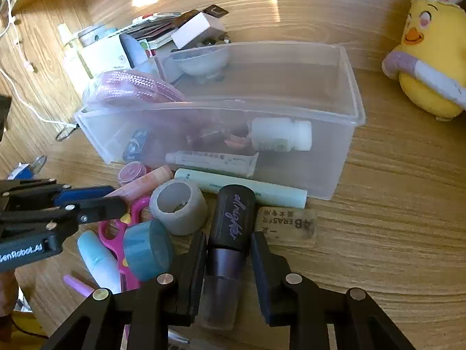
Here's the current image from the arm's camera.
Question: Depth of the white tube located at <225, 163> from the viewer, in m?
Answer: That's 0.160 m.

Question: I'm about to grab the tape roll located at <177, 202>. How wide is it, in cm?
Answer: Around 4.3 cm, I'd say.

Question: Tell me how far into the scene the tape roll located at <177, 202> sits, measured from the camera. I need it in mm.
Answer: It's roughly 154 mm from the lens.

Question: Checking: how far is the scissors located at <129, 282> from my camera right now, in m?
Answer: 0.118 m.

